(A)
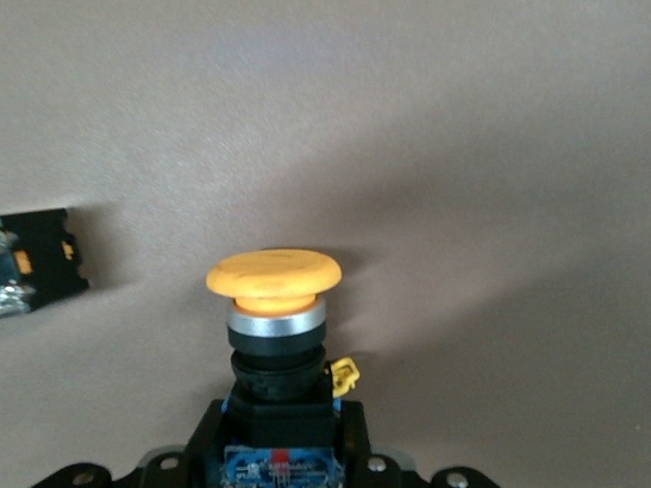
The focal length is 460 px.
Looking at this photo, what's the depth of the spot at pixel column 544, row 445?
about 0.160 metres
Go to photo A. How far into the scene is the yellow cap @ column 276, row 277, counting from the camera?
about 0.128 metres
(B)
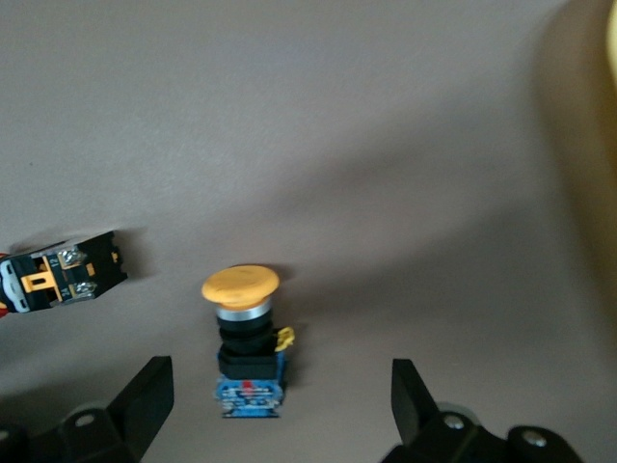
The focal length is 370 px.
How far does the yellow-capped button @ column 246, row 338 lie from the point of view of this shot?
about 0.192 metres
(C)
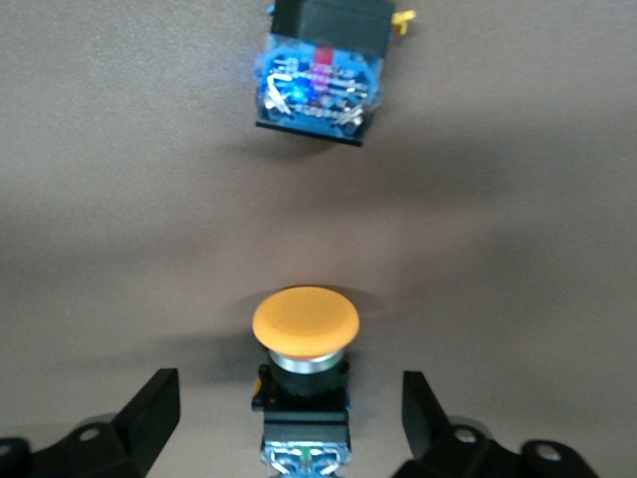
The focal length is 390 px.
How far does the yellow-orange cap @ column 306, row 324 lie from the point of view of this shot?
about 0.137 metres
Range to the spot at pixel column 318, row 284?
about 0.158 metres
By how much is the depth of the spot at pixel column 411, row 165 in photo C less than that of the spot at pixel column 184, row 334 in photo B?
0.081 metres
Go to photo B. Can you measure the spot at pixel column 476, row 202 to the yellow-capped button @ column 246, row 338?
about 0.139 metres
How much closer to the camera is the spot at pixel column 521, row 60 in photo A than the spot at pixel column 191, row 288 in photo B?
0.073 metres
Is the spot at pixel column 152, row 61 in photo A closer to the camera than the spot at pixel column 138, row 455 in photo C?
no
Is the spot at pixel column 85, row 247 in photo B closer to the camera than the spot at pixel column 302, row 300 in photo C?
no
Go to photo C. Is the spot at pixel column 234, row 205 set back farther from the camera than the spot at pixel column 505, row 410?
no
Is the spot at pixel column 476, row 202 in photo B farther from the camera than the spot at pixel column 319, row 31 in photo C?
yes
